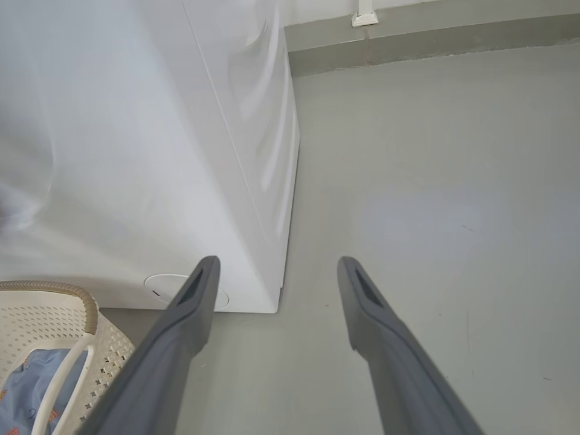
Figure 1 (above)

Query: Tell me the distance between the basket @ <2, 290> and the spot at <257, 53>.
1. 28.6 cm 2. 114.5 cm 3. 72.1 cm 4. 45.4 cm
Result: 4
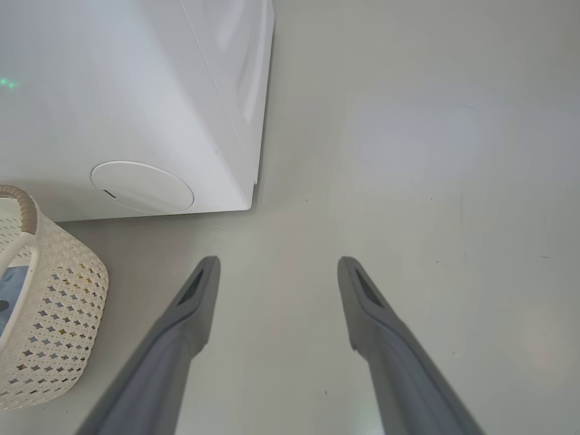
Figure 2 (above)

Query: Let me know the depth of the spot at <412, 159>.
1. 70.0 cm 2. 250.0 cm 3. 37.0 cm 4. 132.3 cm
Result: 3
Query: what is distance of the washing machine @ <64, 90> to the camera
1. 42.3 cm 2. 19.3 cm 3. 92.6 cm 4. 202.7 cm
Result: 2
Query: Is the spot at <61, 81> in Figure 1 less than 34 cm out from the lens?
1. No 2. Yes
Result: 2
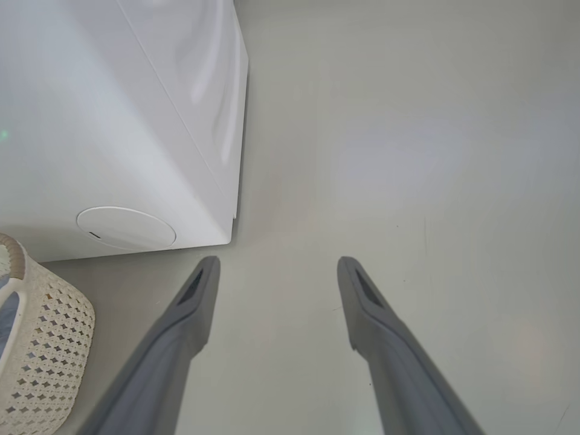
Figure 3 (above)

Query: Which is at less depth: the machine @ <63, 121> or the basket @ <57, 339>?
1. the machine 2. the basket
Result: 1
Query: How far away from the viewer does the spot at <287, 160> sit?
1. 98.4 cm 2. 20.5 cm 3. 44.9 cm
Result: 3
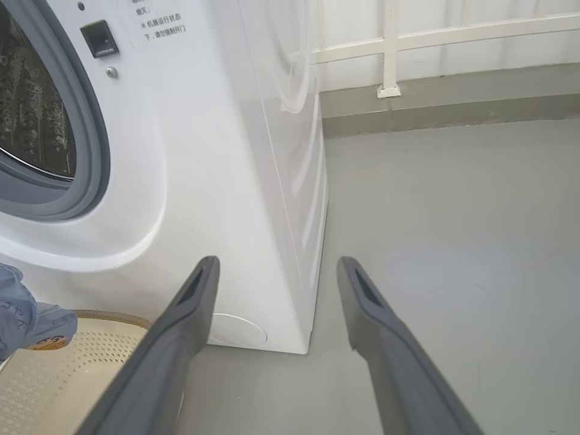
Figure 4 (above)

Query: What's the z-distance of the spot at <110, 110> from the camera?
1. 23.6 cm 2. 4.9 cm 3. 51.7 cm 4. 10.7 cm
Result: 1
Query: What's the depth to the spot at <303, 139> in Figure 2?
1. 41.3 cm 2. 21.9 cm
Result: 1
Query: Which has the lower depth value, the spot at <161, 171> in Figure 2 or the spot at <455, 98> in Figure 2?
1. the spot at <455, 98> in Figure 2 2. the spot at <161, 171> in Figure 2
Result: 2
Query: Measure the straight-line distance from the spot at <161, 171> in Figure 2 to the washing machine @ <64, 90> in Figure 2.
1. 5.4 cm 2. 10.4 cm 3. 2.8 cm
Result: 2
